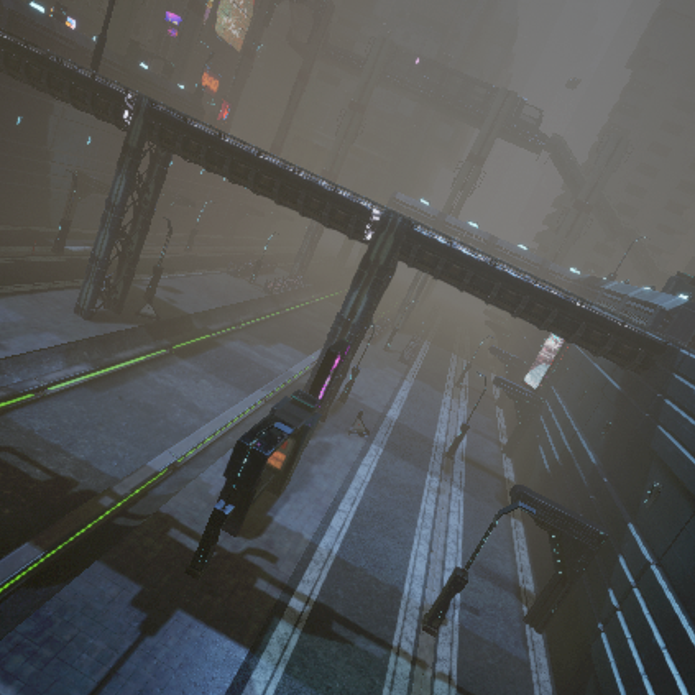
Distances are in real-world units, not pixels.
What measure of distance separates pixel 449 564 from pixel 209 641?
11471 mm

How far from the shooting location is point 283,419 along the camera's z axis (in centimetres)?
1937

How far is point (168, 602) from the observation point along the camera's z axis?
14650 mm

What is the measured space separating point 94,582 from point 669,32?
89103 millimetres

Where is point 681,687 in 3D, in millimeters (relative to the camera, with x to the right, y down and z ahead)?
(7979, 8148, 12509)

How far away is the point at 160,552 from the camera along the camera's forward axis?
16142 mm

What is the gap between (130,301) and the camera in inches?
1350

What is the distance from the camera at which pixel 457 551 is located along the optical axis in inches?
920

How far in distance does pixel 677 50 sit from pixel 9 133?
261ft

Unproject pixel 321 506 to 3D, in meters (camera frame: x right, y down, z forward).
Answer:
(-1.11, 6.71, 22.06)

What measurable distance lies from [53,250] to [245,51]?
4027 cm

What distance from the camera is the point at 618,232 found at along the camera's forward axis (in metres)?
64.6

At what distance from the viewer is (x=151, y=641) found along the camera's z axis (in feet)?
43.9

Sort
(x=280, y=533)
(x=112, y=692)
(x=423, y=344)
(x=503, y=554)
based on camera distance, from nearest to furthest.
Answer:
(x=112, y=692), (x=280, y=533), (x=503, y=554), (x=423, y=344)

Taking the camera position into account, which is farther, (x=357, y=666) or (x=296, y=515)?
(x=296, y=515)

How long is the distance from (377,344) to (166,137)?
99.0 feet

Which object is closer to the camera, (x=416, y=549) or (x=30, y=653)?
(x=30, y=653)

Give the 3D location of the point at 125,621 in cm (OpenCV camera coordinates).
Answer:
(-575, 711, 1356)

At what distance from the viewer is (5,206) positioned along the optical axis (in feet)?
121

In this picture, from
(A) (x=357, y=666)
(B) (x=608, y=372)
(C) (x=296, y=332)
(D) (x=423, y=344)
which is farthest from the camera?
(D) (x=423, y=344)

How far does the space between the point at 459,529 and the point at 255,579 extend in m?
11.9

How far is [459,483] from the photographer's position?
29.9m

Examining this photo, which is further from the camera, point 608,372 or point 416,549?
point 608,372
